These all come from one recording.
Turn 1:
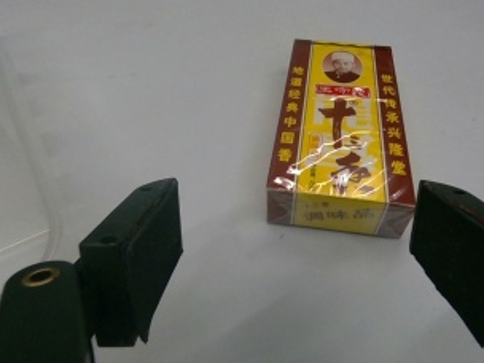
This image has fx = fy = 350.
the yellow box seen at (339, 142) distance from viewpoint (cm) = 15.1
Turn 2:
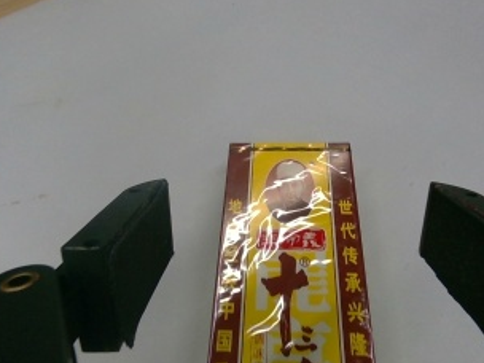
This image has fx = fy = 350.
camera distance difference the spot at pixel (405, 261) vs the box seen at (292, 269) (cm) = 2.1
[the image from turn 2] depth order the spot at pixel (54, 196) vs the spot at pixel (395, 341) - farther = spot at pixel (54, 196)
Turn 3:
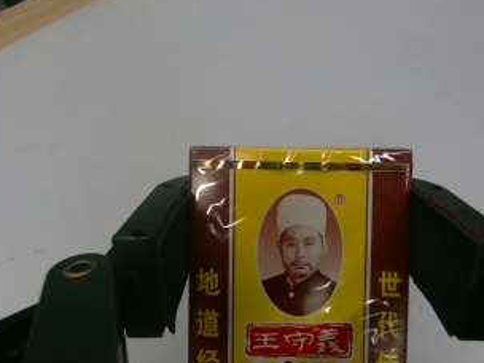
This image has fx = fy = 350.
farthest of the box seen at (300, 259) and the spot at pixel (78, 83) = spot at pixel (78, 83)
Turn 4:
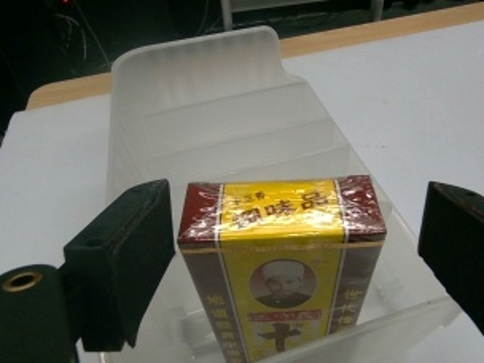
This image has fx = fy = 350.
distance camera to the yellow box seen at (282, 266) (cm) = 10.5
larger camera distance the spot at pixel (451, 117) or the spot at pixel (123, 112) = spot at pixel (451, 117)
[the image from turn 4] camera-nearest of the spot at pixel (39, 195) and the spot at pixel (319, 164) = spot at pixel (319, 164)
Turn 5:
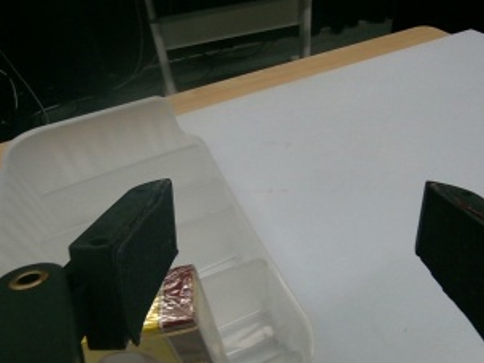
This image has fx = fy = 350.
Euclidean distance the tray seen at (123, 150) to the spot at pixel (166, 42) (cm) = 131.4
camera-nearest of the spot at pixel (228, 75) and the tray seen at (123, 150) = tray seen at (123, 150)
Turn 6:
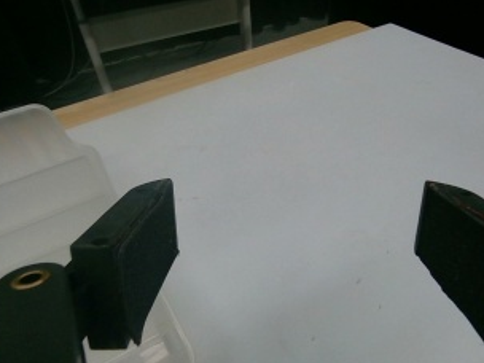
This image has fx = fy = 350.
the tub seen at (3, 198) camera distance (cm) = 25.0
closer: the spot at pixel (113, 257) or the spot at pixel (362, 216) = spot at pixel (113, 257)
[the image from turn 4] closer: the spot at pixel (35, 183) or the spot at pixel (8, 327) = spot at pixel (8, 327)
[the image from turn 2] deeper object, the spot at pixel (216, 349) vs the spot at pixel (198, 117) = spot at pixel (198, 117)
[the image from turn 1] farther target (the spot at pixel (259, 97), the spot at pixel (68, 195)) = spot at pixel (259, 97)
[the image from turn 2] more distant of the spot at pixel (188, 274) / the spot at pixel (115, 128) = spot at pixel (115, 128)
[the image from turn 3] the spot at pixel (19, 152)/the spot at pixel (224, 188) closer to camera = spot at pixel (224, 188)
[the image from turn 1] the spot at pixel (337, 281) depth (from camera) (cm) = 13.8
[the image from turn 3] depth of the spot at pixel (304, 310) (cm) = 8.1
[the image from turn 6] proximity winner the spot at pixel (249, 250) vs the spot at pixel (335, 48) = spot at pixel (249, 250)
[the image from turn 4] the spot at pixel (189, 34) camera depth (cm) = 166.2
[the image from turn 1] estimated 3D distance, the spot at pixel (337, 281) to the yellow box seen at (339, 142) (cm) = 5.9
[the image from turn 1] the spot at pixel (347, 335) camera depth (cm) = 12.4
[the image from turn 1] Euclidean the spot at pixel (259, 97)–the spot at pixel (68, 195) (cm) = 11.9
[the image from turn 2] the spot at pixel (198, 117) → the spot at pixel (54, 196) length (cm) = 9.0
